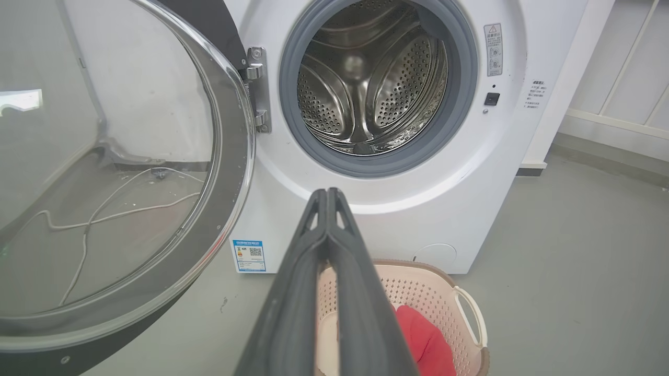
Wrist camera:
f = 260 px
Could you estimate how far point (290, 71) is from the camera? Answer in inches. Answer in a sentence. From the viewpoint of this photo, point (290, 71) is 16.9 in away.
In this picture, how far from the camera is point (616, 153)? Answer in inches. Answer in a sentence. The z-distance from the camera to point (616, 153) is 53.1 in.
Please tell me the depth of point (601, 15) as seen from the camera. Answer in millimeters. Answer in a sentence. Along the camera's viewing axis, point (601, 15) is 882 mm out.
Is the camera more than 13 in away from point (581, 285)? yep
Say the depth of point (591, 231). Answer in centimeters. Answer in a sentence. Along the camera's viewing axis, point (591, 231) is 89.6 cm out.
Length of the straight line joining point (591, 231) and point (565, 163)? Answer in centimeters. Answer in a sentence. The actual distance between point (591, 231) and point (565, 163) is close to 64.4 cm.
